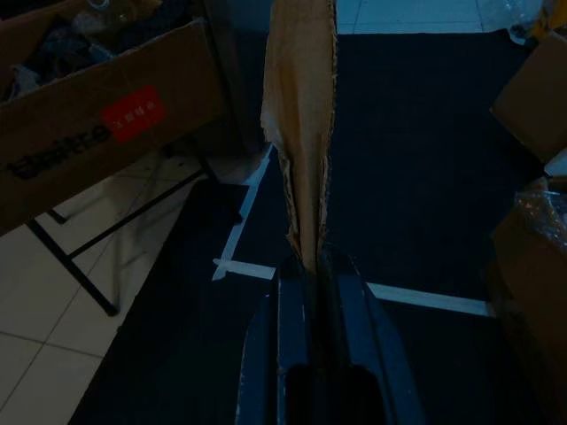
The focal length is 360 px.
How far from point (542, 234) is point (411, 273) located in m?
0.346

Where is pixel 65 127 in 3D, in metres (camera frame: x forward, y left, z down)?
(0.533, 0.323, -0.120)

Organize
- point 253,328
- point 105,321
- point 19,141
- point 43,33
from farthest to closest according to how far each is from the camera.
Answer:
point 105,321
point 43,33
point 19,141
point 253,328

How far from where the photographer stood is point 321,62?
3.62 inches

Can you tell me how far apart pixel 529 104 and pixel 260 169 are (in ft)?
2.471

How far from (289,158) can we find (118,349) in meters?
0.903

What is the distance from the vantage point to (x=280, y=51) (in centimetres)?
9.4

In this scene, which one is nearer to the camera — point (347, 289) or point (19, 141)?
point (347, 289)

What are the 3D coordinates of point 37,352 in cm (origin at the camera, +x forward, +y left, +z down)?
(86.8, 59.0, 34.7)

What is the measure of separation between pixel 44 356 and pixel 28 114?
0.640m

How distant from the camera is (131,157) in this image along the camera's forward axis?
63.4cm

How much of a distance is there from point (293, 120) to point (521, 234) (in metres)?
0.633

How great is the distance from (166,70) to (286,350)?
1.990ft

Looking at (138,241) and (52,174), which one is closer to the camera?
(52,174)

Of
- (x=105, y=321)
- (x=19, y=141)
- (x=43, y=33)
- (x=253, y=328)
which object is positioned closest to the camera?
(x=253, y=328)

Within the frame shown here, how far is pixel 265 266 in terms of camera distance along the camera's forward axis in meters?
0.914

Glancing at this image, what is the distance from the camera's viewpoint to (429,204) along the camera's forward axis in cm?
95.5

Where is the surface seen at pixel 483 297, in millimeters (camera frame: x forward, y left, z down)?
(788, -435, 194)

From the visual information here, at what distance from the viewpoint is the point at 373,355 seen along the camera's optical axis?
66mm

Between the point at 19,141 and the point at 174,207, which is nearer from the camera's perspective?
the point at 19,141

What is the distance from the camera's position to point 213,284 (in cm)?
90.5

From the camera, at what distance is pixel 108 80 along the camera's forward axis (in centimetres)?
53.6

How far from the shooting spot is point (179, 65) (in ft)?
1.953
